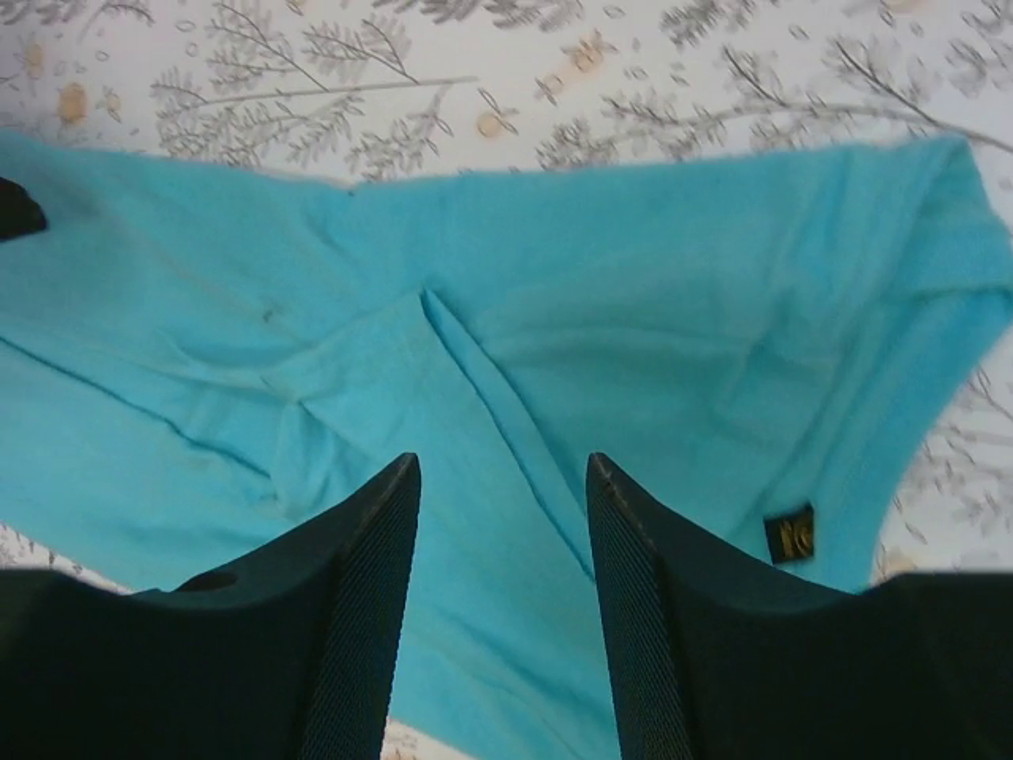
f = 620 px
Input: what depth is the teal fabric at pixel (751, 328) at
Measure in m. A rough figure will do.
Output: Estimated at 0.19 metres.
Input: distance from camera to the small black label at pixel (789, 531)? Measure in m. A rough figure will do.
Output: 0.20 metres or so.
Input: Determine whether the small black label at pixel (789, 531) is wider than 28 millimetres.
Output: nope
